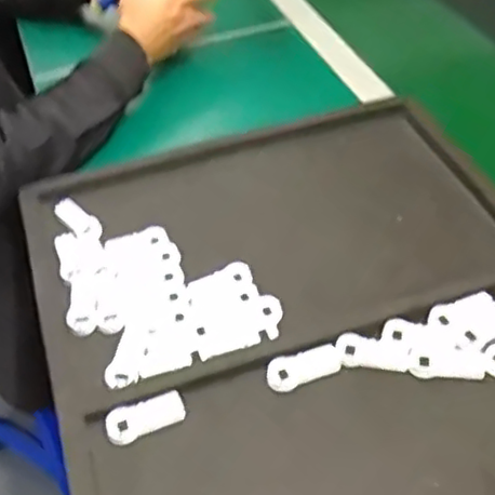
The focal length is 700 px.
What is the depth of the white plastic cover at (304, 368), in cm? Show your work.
Edge pixels: (266, 379), (342, 358)
Actual size ≈ 6.1 cm
Apparent size = sqrt((342 - 266)^2 + (379 - 358)^2) = 79 px
Depth = focal length * actual size / apparent size = 700 * 6.1 / 79 = 54.1 cm
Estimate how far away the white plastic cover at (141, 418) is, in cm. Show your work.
Edge pixels: (106, 432), (185, 406)
Actual size ≈ 6.1 cm
Apparent size = sqrt((185 - 106)^2 + (432 - 406)^2) = 83 px
Depth = focal length * actual size / apparent size = 700 * 6.1 / 83 = 51.4 cm
